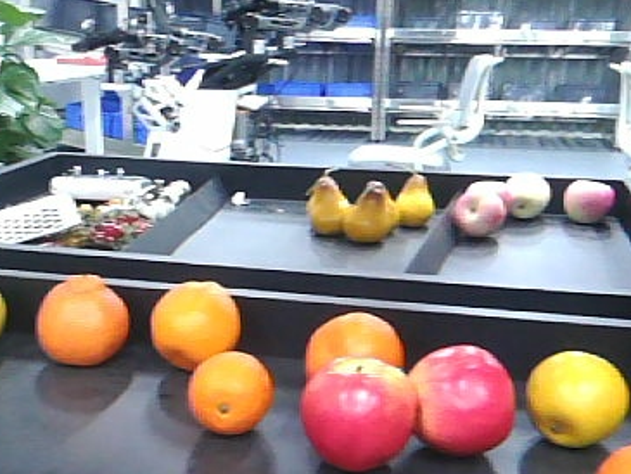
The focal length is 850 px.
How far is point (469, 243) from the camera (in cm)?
142.2
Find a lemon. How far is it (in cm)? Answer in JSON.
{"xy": [576, 393], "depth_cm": 72.7}
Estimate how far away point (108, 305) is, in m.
0.903
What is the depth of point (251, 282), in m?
1.036
